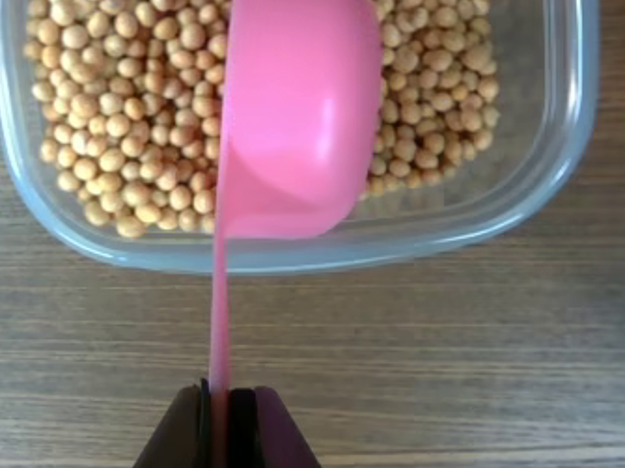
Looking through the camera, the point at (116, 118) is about 0.16m away.
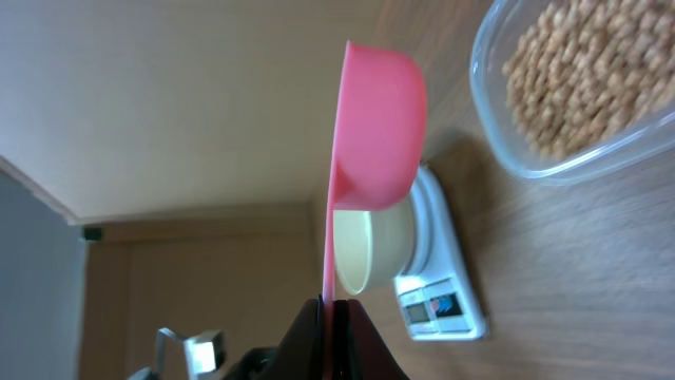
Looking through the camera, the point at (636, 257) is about 0.20m away.
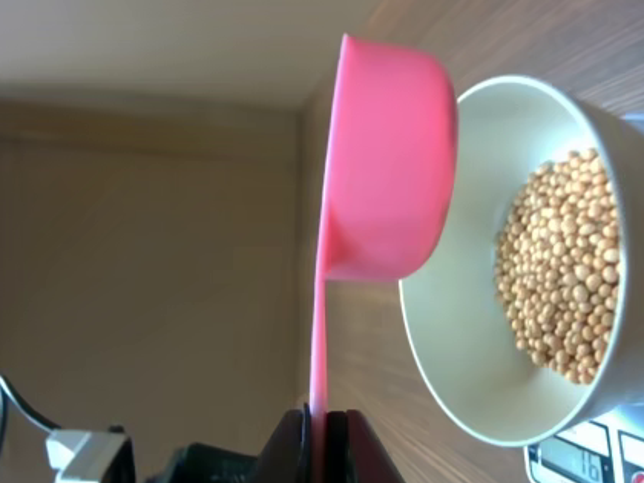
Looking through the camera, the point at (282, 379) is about 0.99m away.
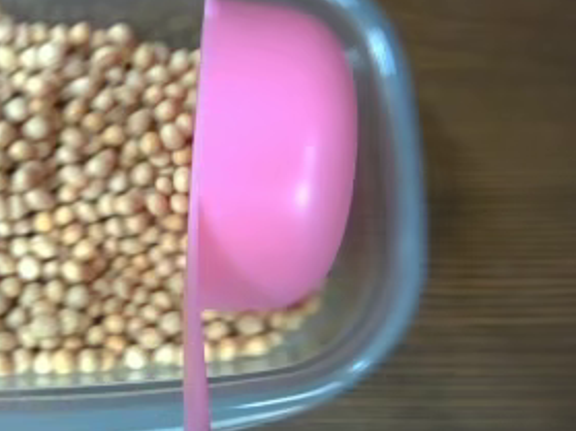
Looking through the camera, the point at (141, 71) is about 0.19m away.
